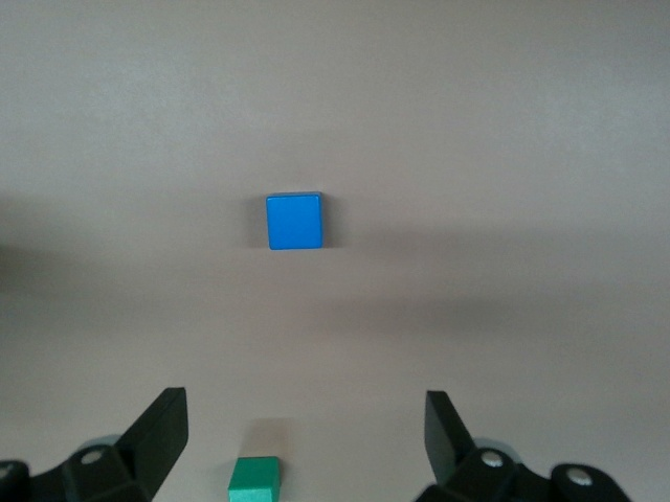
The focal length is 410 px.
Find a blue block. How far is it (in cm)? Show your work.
Pixel: (294, 213)
Edges: (293, 194), (295, 248)
Size in pixels = √((295 - 293)² + (248 - 194)²) = 54 px
Actual size ≈ 5.0 cm
Depth = focal length · actual size / size in pixels = 410 · 5.0 / 54 = 38.0 cm
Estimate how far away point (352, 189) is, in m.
0.415
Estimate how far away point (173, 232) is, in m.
0.419
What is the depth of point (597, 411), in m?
0.487
